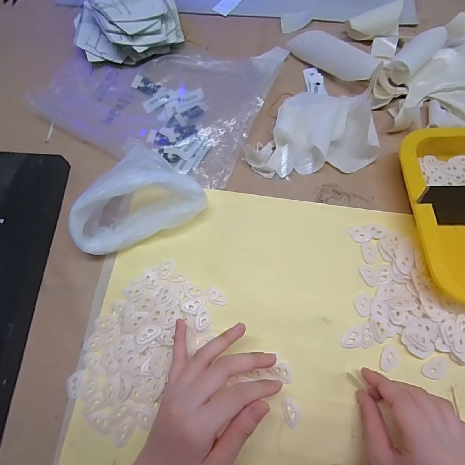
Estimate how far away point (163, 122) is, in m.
0.396
